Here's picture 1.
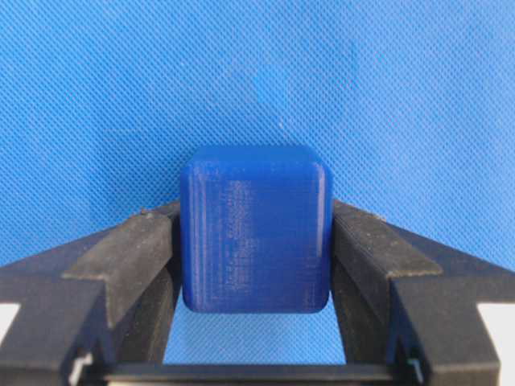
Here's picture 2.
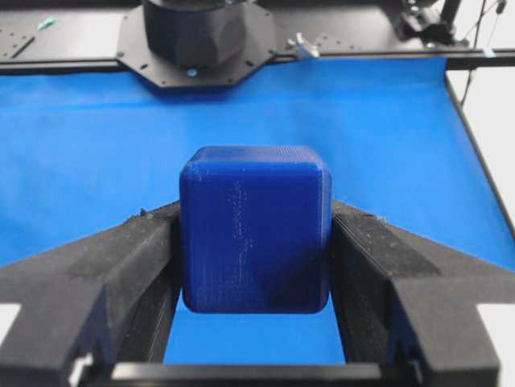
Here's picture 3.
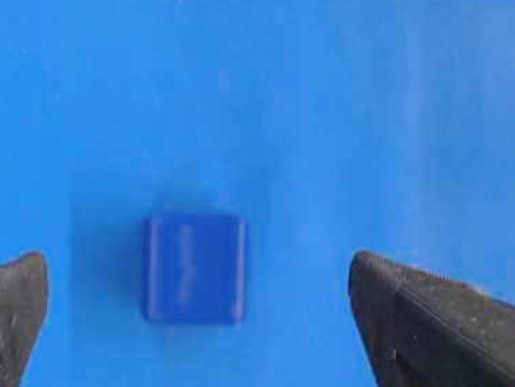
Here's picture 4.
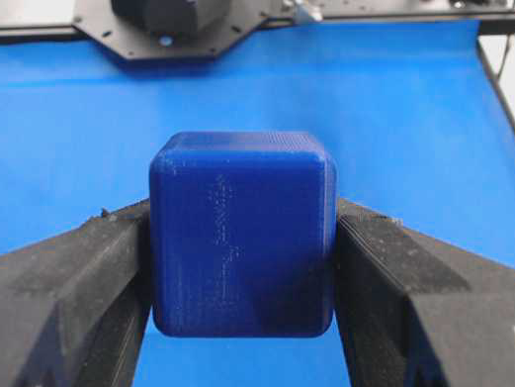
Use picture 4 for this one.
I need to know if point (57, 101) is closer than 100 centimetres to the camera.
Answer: Yes.
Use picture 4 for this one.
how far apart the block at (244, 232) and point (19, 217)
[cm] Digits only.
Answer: 42.8
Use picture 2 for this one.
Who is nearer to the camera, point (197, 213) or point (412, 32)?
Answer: point (197, 213)
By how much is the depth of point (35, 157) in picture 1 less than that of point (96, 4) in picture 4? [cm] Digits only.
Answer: 47.2
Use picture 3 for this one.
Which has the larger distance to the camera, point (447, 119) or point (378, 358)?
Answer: point (447, 119)
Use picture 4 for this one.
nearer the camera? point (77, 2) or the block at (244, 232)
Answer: block at (244, 232)
